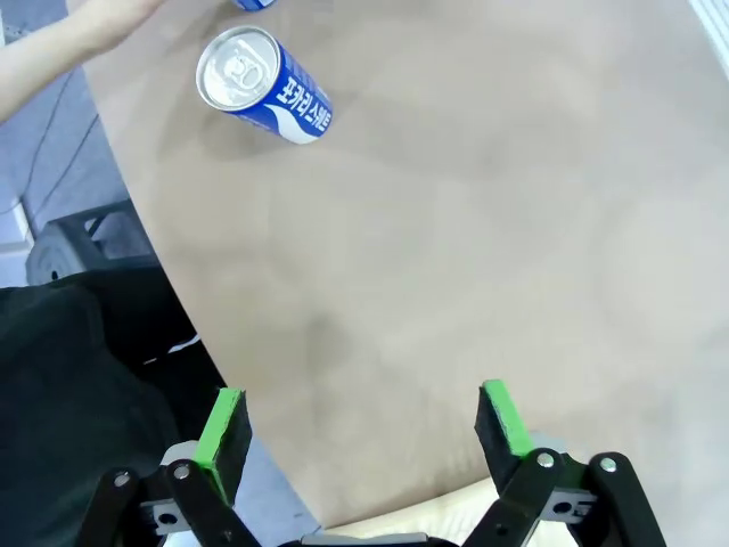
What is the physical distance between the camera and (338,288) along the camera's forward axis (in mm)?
348

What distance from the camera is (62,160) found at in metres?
1.323

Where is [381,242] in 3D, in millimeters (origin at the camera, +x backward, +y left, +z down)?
(-336, -15, -32)

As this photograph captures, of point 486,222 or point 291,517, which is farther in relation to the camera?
point 291,517

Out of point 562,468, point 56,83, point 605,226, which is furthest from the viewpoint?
point 56,83

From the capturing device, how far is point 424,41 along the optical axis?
302mm

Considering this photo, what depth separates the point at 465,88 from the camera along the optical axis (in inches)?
11.98

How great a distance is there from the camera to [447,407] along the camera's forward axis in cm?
35.2

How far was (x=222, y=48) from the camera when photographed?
0.653ft

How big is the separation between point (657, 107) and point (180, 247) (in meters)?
0.460

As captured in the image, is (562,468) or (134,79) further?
(134,79)

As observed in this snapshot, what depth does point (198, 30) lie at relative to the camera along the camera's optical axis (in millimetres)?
327

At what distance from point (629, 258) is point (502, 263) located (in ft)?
0.387

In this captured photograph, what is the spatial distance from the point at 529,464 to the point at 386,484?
1.065 feet

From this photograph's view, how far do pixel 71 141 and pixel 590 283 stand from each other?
1779 mm

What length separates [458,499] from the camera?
0.350 meters

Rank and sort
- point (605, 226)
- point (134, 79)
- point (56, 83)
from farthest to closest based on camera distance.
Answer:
1. point (56, 83)
2. point (134, 79)
3. point (605, 226)

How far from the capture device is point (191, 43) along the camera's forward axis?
33.0 centimetres

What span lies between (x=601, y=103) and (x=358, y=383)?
1.072ft

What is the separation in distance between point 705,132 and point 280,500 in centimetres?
166.7

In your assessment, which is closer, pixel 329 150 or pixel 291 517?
pixel 329 150

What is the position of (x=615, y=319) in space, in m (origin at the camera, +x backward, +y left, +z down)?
(-0.316, -0.223, 0.033)

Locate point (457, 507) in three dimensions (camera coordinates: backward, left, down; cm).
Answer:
(-34.2, -8.9, 21.2)
